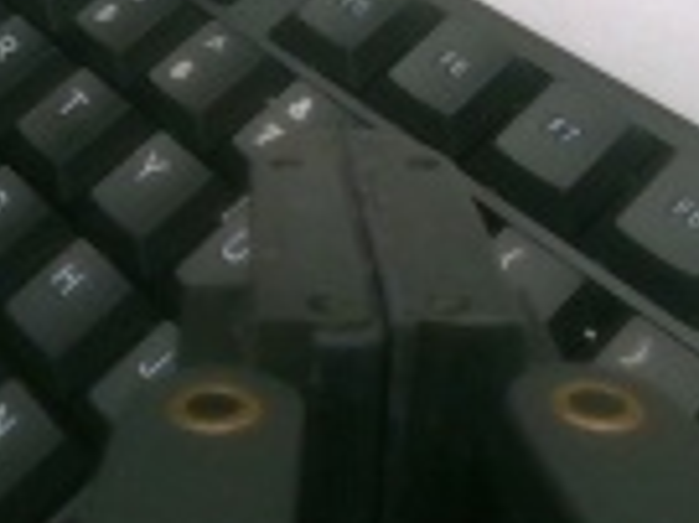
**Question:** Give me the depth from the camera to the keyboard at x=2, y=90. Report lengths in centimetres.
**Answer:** 16.8 centimetres

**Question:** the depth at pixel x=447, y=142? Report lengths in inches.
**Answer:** 6.1 inches

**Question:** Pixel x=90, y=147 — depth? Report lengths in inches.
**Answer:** 6.3 inches

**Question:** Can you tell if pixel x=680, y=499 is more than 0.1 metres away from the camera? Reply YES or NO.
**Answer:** NO

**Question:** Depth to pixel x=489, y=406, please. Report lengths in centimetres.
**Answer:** 7.5 centimetres

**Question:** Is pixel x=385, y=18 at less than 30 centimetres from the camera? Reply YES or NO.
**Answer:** YES

